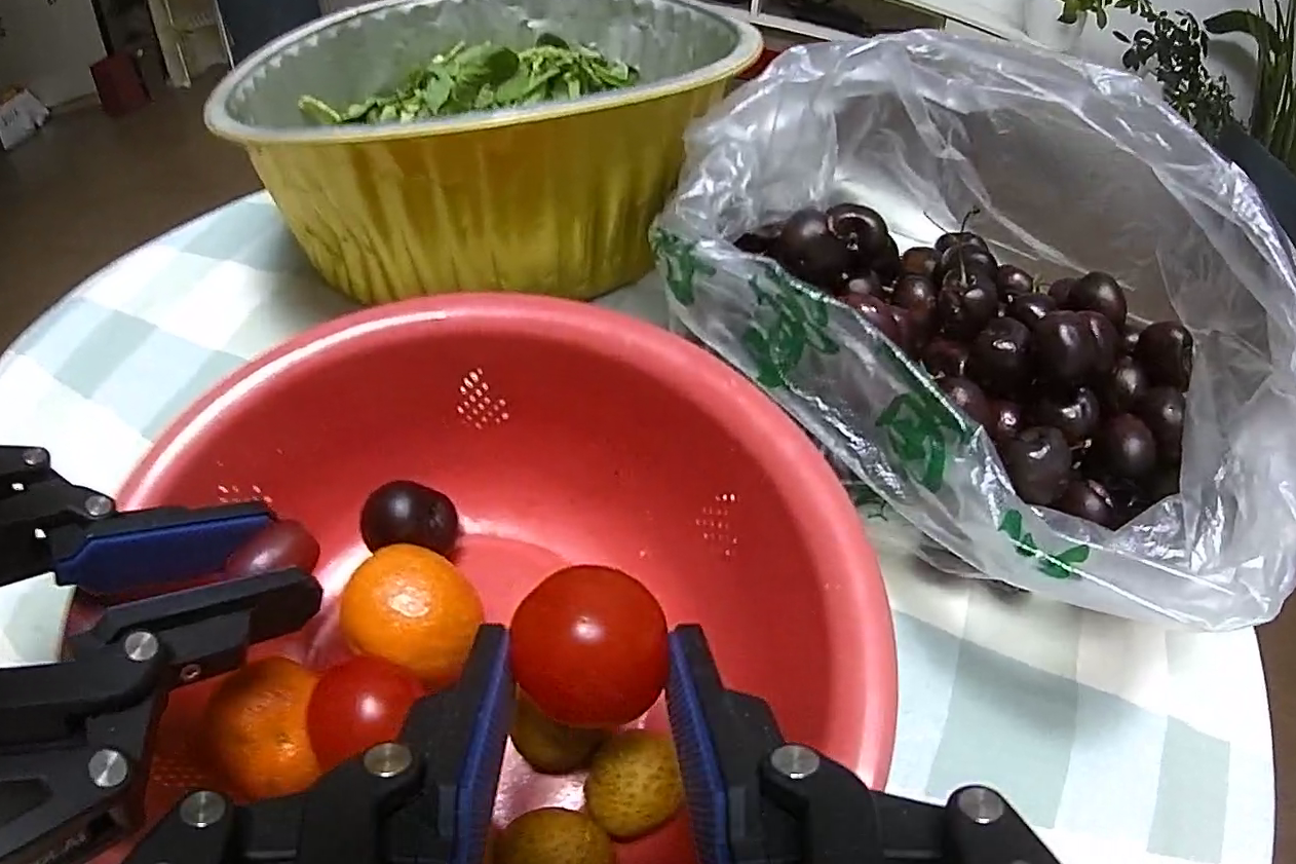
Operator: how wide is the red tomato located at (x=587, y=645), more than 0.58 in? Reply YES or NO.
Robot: YES.
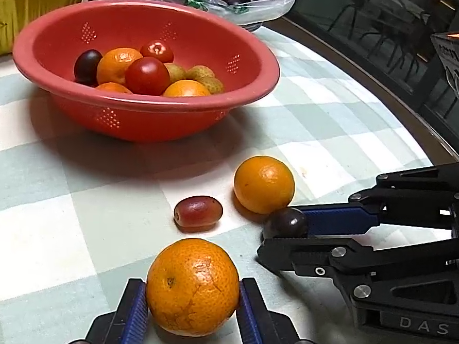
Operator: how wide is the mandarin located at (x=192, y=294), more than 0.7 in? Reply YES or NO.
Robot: YES.
